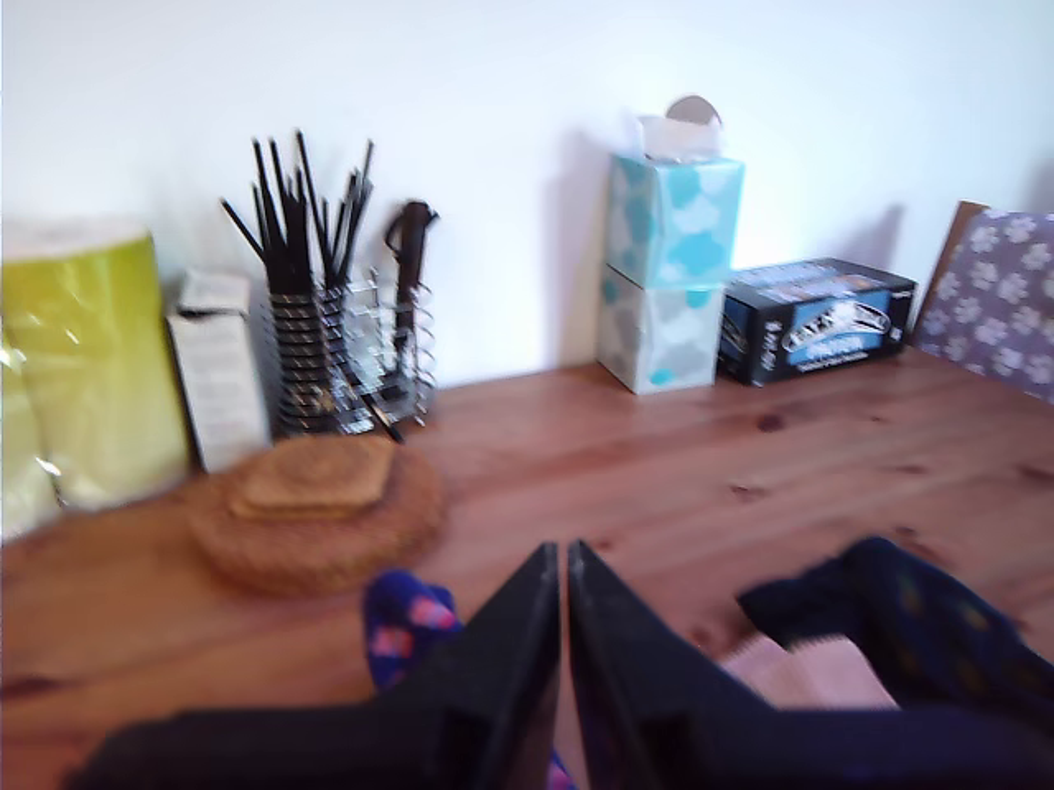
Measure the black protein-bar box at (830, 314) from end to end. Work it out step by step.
Actual size ~ 23.6 cm
Endpoints: (721, 332), (911, 301)
Size in pixels = sqrt((911 - 721)**2 + (332 - 301)**2) = 193 px
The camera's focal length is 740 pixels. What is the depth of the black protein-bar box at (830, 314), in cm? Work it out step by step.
Distance from the camera = focal length * actual size / size in pixels = 740 * 23.6 / 193 = 90.5 cm
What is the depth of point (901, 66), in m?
0.906
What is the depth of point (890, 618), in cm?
44.7
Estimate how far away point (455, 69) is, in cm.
69.3
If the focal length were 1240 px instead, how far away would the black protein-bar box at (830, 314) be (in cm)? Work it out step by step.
Distance from the camera = focal length * actual size / size in pixels = 1240 * 23.6 / 193 = 151.6 cm
